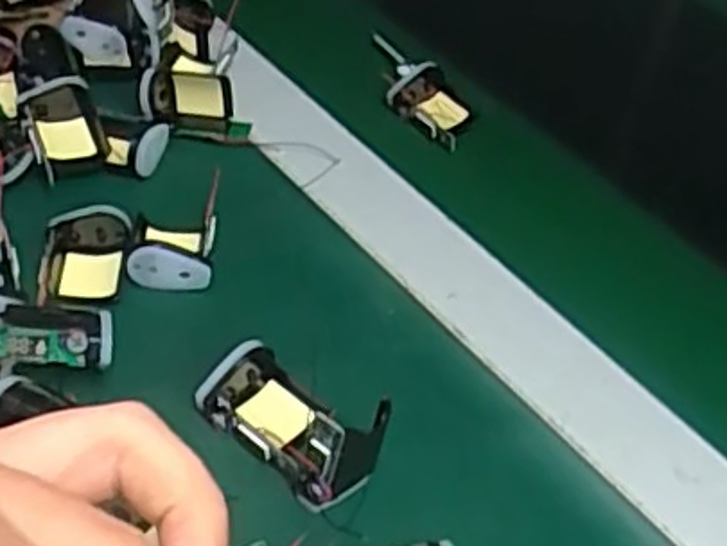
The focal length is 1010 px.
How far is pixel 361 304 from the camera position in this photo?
44.5cm

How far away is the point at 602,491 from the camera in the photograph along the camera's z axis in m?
0.391

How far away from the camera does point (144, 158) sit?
0.483 meters

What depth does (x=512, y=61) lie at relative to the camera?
2.667ft

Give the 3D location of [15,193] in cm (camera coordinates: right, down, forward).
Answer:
(-16.4, -3.8, 47.4)

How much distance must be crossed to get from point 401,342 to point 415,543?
3.96 inches

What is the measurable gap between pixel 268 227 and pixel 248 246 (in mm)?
17

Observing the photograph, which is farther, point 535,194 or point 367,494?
point 535,194

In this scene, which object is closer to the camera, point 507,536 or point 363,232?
point 507,536

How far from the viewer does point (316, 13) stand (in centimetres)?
83.7

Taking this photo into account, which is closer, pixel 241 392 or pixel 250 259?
pixel 241 392

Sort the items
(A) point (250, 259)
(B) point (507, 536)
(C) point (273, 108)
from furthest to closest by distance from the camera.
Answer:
(C) point (273, 108), (A) point (250, 259), (B) point (507, 536)

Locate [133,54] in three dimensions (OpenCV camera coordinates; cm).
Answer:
(-12.5, -11.8, 54.7)

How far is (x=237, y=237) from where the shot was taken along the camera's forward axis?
18.18 inches

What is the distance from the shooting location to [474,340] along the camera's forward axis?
44.1 cm

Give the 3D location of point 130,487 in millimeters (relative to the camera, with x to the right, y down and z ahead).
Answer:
(-36, 33, 154)

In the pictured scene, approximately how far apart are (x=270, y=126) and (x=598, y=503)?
250 mm

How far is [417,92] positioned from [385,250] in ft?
0.435

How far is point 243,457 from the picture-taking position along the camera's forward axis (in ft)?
1.265

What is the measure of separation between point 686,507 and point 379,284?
0.521 feet

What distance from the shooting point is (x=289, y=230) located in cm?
47.1

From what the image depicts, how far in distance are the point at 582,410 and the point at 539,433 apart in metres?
0.023

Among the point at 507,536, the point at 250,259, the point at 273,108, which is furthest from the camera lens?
the point at 273,108
